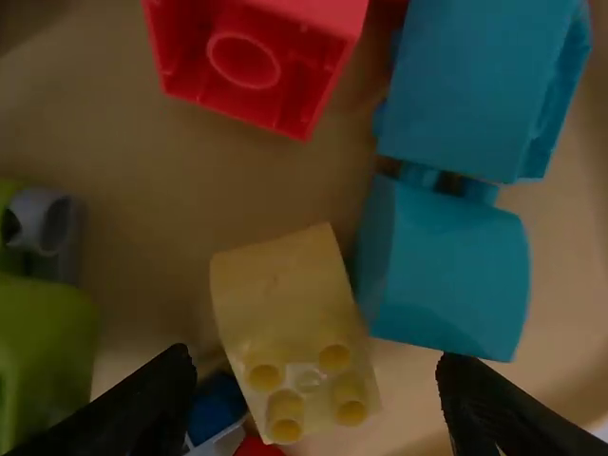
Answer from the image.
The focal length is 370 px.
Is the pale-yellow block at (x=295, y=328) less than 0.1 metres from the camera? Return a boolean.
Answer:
True
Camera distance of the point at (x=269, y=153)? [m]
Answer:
0.092 metres.
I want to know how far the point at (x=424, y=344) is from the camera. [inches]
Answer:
Looks like 3.0 inches.
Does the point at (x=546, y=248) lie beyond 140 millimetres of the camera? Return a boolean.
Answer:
False
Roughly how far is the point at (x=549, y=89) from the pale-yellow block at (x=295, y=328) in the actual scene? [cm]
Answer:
About 7.6 centimetres apart.
